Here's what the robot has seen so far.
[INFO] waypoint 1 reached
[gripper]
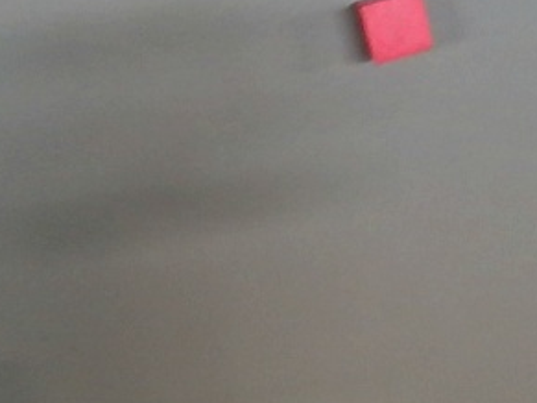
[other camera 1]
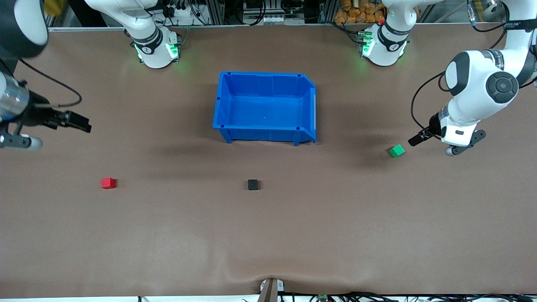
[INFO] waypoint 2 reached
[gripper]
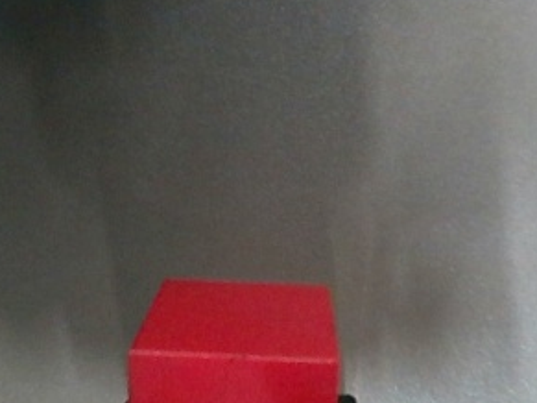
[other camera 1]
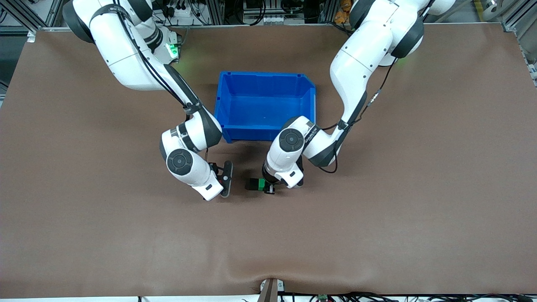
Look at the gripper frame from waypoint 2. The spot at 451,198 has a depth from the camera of 16 cm.
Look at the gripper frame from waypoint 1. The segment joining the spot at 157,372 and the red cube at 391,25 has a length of 30 cm.
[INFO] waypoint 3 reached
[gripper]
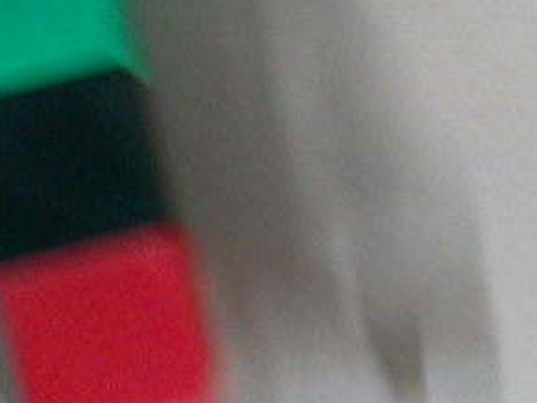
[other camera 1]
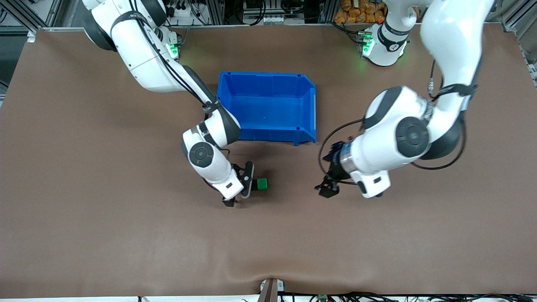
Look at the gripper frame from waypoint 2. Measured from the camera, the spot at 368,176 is 17 cm away.
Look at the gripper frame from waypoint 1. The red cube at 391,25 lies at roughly 41 cm from the camera.
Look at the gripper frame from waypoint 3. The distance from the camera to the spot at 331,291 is 18 cm.
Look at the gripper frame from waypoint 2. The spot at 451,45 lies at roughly 16 cm from the camera.
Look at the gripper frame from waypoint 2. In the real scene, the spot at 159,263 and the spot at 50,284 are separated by 3 cm, point to point.
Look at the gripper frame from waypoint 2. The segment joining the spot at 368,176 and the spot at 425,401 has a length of 6 cm.
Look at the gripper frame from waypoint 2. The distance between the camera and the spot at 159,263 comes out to 17 cm.
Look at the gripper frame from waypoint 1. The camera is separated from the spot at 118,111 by 46 cm.
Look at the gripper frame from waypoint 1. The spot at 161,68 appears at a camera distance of 45 cm.
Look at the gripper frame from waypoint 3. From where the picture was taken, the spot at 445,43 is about 18 cm away.
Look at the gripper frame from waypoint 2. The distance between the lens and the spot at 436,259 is 17 cm.
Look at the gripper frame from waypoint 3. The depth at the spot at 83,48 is 13 cm.
